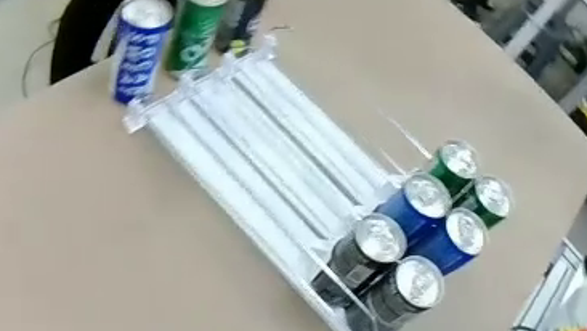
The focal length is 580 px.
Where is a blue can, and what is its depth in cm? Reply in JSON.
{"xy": [454, 245], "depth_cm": 54.9}
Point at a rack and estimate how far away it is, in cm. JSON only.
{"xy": [247, 132], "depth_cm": 69.8}
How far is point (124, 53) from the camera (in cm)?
59.6
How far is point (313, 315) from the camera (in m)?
0.623
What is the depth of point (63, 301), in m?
0.535
